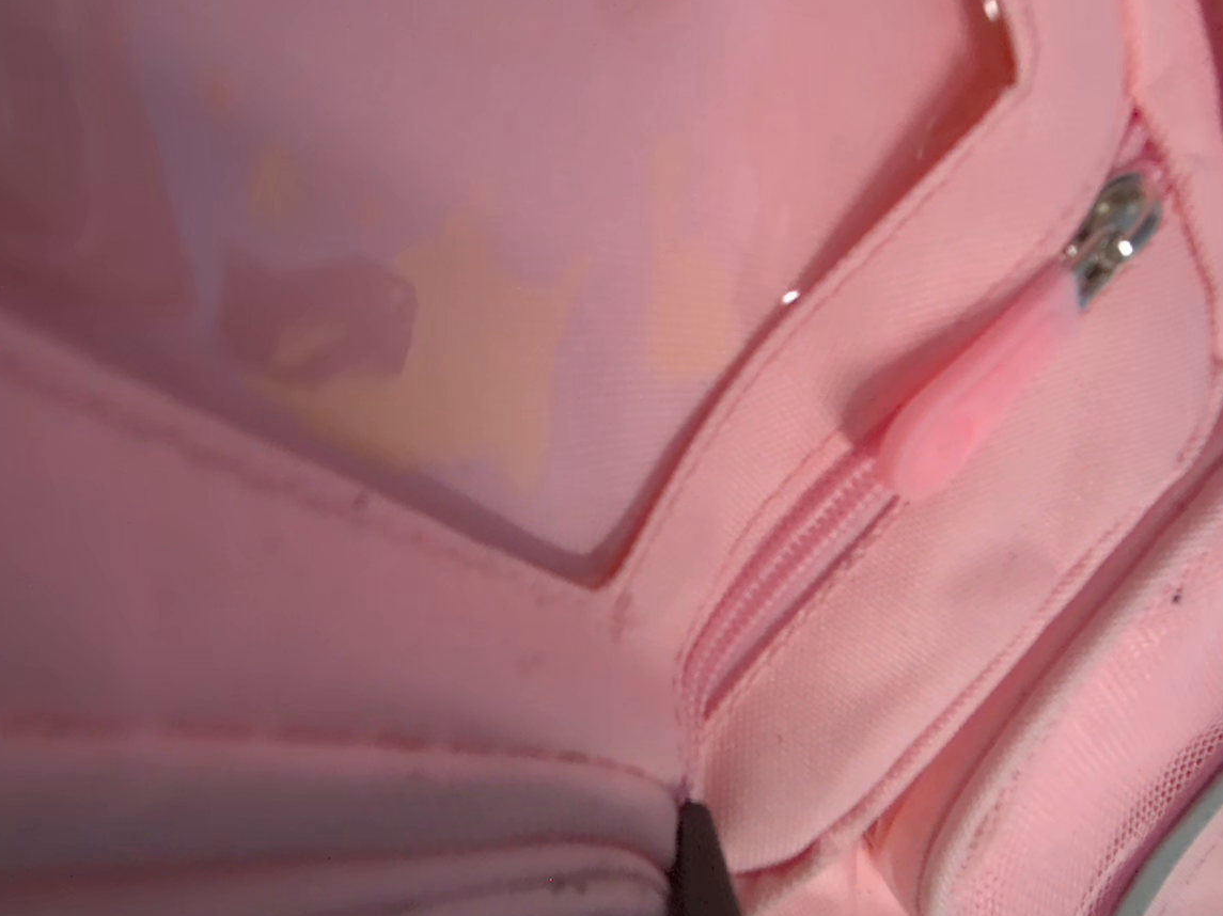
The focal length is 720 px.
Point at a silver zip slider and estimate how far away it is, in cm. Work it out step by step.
Location: (1123, 218)
Edges: (1077, 288), (1151, 176)
Apparent size = sqrt((1151 - 1077)^2 + (288 - 176)^2) = 134 px
True size ≈ 1.5 cm
Depth = focal length * true size / apparent size = 720 * 1.5 / 134 = 8.1 cm
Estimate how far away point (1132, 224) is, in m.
0.09
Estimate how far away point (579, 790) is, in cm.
7.8
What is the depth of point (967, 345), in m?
0.08
